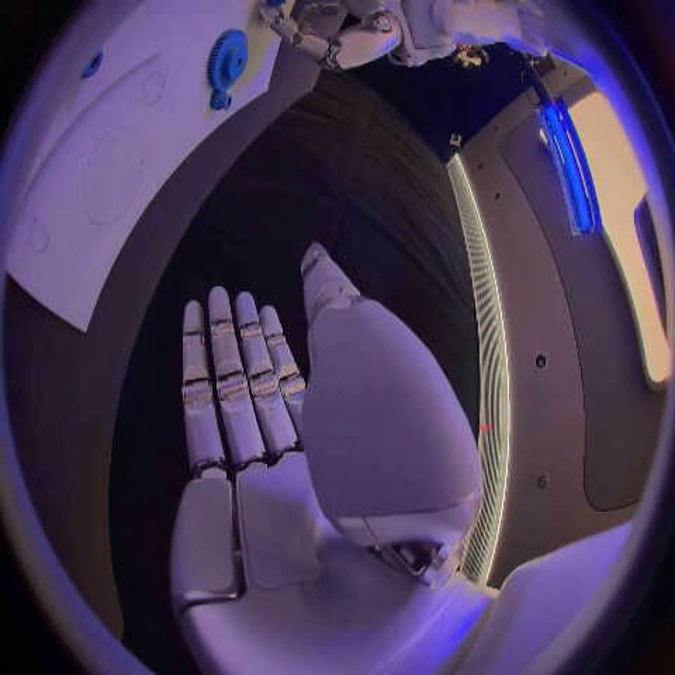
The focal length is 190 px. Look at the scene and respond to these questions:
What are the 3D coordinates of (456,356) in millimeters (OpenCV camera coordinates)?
(844, 113, 1145)

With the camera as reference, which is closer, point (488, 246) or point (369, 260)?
point (369, 260)

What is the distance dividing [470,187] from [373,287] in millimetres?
1983

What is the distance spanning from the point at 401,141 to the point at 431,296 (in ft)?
4.576

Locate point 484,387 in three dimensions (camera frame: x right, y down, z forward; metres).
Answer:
(1.190, 0.325, 1.201)

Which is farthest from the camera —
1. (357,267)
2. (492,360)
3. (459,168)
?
(459,168)

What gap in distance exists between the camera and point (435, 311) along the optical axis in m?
1.104

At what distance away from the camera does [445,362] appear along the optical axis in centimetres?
106.8

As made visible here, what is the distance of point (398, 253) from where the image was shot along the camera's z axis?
1.031 meters

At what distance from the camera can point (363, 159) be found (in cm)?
107.7

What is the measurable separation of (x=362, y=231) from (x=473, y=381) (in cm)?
120.4

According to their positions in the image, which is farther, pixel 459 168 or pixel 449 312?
pixel 459 168

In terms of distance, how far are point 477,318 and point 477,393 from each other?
549 millimetres

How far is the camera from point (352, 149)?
1.045 metres

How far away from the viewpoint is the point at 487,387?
119.7cm

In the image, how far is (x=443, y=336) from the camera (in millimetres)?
1105

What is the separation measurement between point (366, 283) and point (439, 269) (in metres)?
0.729

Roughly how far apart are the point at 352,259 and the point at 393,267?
265mm

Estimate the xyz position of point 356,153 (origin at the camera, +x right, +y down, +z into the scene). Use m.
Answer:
(0.156, -0.981, 1.053)

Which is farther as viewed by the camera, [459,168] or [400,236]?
[459,168]

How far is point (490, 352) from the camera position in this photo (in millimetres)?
1264

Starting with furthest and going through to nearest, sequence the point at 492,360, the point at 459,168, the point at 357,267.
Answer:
the point at 459,168, the point at 492,360, the point at 357,267

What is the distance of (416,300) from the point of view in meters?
1.036
